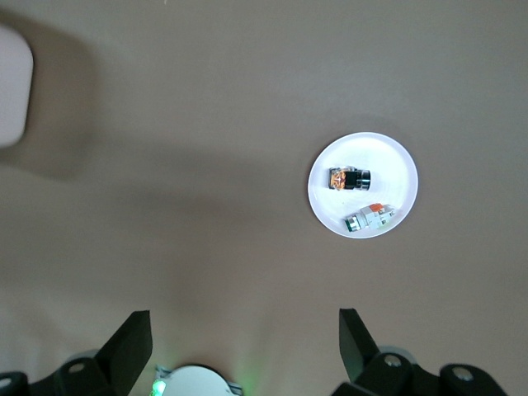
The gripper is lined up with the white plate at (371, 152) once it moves 19.3 cm to the right and 9.5 cm up.
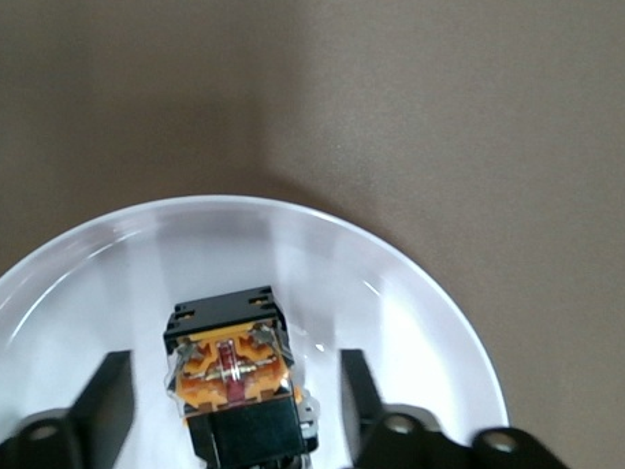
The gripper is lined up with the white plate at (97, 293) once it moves 4.3 cm to the left and 2.3 cm up.
